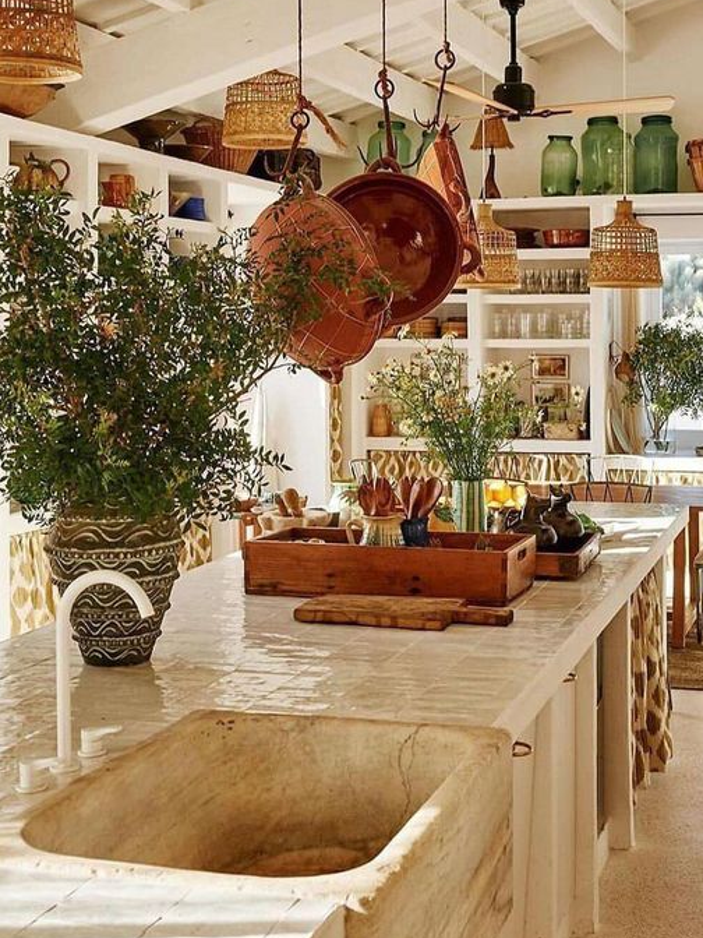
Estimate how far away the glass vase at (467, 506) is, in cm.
444.5
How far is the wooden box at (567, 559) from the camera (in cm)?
409.4
